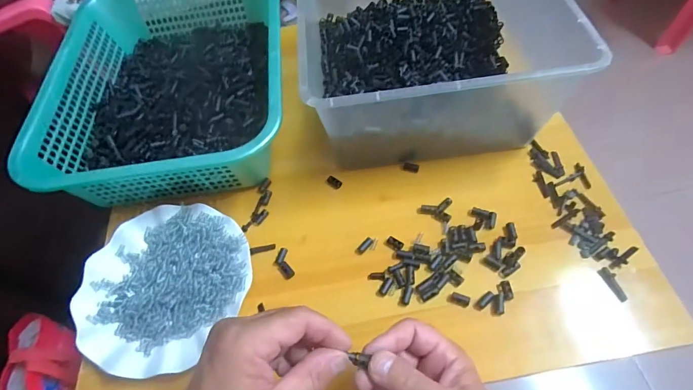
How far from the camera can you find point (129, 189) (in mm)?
453

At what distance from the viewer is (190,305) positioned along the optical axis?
0.398 metres

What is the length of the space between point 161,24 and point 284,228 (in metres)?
0.449

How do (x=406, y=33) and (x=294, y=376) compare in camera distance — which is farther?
(x=406, y=33)

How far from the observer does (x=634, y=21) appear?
1.441 metres

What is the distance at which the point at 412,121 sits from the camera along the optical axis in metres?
0.434

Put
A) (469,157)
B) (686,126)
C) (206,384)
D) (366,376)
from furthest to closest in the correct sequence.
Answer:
(686,126)
(469,157)
(366,376)
(206,384)

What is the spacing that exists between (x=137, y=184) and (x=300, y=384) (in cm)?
32.5

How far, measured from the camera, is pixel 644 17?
1.414 meters

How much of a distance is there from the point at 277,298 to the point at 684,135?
5.015 ft

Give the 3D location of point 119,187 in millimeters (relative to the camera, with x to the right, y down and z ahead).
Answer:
(-260, -8, 446)

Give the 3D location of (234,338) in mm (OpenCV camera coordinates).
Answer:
(-67, 86, 232)

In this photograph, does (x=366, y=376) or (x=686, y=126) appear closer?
(x=366, y=376)

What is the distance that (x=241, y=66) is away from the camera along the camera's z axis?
1.806 ft

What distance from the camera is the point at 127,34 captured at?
0.631 m

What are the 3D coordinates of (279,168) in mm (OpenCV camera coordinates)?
(-86, -34, 503)

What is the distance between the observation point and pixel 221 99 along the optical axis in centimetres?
50.5

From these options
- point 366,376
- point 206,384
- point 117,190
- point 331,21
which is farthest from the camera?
point 331,21

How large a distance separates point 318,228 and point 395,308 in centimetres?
12.8

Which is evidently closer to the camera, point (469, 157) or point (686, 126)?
point (469, 157)

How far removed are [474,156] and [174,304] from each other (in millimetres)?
390

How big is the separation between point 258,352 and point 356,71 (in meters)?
0.397

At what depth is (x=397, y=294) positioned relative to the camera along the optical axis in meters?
0.404
